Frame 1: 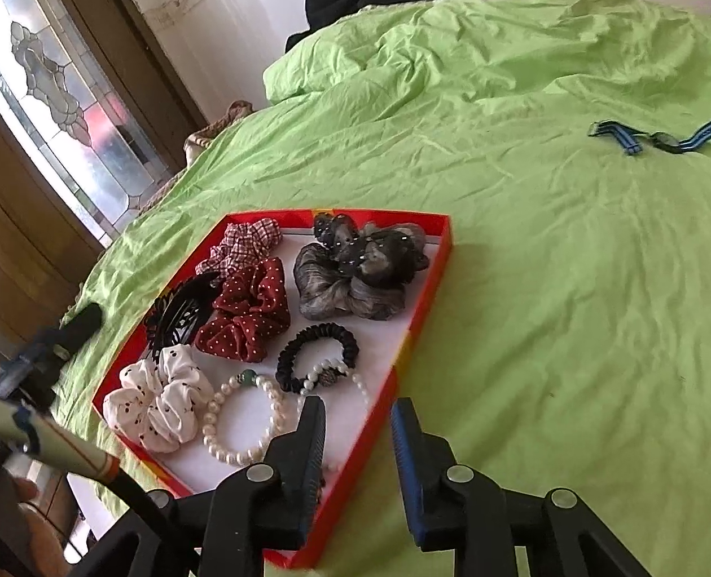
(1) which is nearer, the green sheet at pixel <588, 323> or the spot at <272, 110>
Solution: green sheet at pixel <588, 323>
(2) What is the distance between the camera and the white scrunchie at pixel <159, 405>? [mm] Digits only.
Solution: 211
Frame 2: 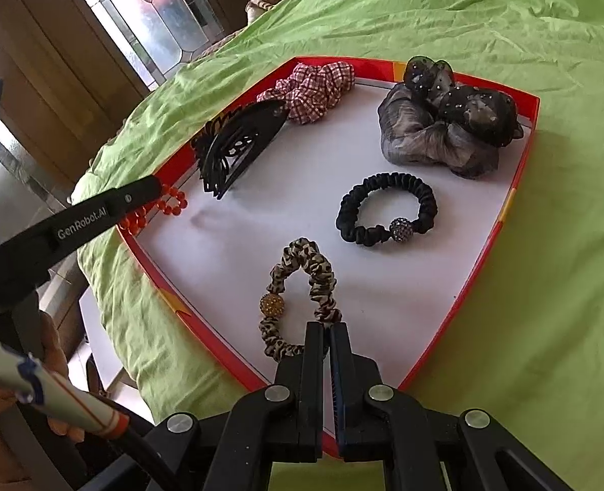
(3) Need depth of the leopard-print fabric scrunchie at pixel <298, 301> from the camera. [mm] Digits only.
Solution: 163
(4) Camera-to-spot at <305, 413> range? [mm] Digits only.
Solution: 73
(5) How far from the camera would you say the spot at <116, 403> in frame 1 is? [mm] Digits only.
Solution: 207
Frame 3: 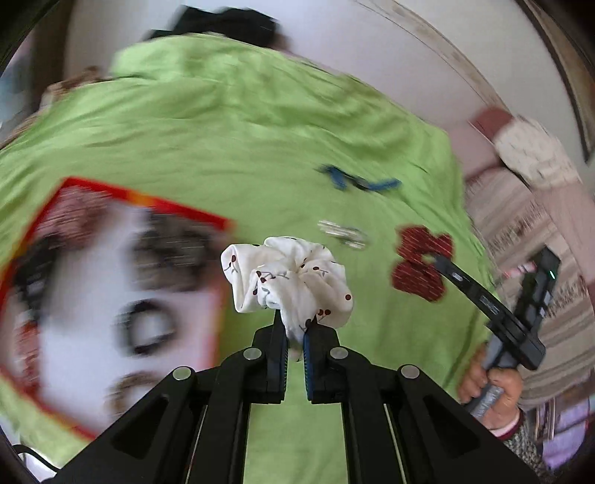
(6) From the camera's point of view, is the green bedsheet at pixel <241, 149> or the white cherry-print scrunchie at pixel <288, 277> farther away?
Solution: green bedsheet
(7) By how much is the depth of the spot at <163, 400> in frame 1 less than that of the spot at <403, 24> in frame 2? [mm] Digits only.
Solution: 135
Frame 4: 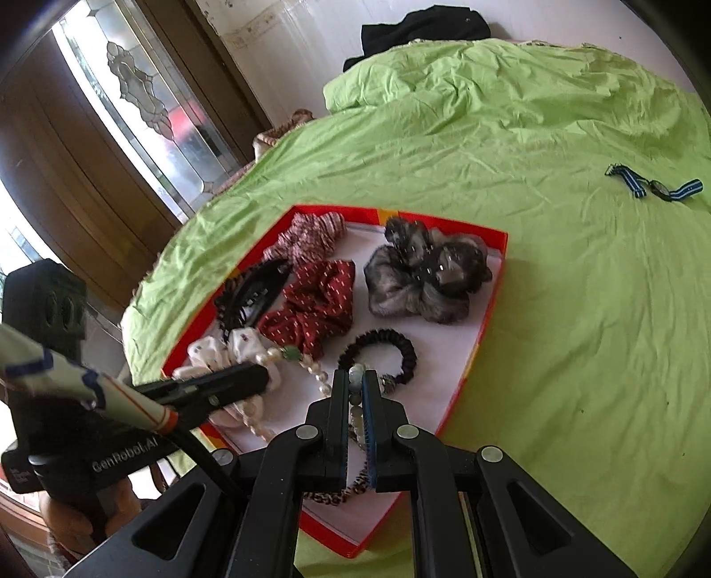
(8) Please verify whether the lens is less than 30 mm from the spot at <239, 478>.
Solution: no
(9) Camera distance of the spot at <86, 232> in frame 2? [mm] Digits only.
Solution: 110
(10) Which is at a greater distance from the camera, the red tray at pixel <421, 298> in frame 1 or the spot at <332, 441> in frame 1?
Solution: red tray at pixel <421, 298> in frame 1
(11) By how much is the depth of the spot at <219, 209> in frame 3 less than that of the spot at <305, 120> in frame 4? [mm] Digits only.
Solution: 360
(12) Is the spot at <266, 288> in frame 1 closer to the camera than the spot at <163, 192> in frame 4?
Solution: yes
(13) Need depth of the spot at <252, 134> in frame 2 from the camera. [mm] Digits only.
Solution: 249
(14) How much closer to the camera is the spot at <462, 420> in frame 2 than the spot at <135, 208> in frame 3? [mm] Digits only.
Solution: 171
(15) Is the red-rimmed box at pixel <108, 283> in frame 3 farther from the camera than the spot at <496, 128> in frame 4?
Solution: no
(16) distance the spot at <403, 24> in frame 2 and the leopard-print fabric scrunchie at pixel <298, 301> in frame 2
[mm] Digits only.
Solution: 419
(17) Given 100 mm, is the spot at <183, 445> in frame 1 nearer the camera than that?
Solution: no
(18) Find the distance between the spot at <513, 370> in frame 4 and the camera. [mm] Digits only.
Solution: 162
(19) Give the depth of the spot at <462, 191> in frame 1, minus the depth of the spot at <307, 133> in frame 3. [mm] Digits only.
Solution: -168
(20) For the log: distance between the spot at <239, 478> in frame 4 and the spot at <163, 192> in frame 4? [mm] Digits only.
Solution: 1062
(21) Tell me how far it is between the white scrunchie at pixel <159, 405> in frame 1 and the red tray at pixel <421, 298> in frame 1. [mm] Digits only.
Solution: 200
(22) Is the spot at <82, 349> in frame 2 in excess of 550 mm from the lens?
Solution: yes
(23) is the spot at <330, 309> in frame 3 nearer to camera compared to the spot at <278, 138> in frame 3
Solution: yes
